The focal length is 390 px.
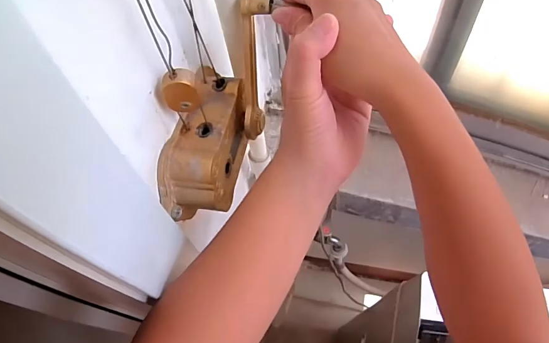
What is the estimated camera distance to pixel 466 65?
20.72 inches

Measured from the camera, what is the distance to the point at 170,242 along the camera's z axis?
28.1 cm

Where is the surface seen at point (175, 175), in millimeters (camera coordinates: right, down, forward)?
(-72, 2, 274)

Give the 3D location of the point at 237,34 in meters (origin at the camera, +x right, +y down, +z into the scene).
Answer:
(-0.029, -0.114, 0.303)

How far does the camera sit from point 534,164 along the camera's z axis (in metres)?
0.580

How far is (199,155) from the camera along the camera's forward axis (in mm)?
275

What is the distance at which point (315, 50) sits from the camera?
0.226 m

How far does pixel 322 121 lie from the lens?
24.7 centimetres

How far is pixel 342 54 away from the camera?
229 mm

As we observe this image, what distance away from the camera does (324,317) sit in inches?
51.58

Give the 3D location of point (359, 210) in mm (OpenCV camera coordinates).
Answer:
(139, 61, 616)

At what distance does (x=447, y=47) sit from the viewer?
1.509 feet
